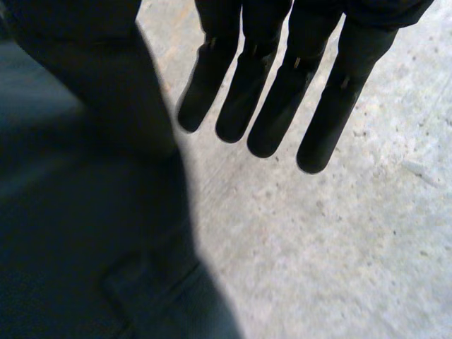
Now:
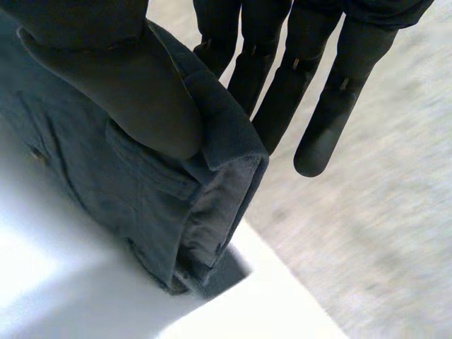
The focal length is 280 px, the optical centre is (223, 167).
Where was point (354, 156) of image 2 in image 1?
[280, 270]
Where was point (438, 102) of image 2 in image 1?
[341, 219]
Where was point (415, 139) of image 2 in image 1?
[329, 252]
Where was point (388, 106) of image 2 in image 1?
[302, 223]
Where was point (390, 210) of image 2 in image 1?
[318, 322]
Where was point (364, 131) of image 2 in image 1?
[286, 246]
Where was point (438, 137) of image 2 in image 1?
[346, 250]
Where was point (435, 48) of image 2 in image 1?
[331, 173]
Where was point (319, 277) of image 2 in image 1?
out of view
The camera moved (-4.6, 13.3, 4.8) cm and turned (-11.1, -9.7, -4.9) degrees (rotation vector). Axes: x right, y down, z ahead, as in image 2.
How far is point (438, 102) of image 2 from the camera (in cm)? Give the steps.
In image 1: (341, 219)
Lens distortion: small
With the camera's turn undone = (341, 219) rotated by (11.1, 9.7, 4.9) degrees = (395, 179)
Shift in y = 179 - 102 = 77 px
Pixels from centre = 179 - 167 = 12 px
Depth = (focal length × move down - pixels from centre × move ahead) / shift = (280 × 13.3 - 12 × 4.8) / 77 = (3724 - 57.6) / 77 = 3666.4 / 77 = 47.6 cm
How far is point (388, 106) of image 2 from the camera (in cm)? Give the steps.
In image 1: (302, 223)
Lens distortion: small
With the camera's turn undone = (302, 223) rotated by (11.1, 9.7, 4.9) degrees = (351, 179)
Shift in y = 179 - 106 = 73 px
Pixels from centre = 179 - 167 = 12 px
Depth = (focal length × move down - pixels from centre × move ahead) / shift = (280 × 13.3 - 12 × 4.8) / 73 = (3724 - 57.6) / 73 = 3666.4 / 73 = 50.2 cm
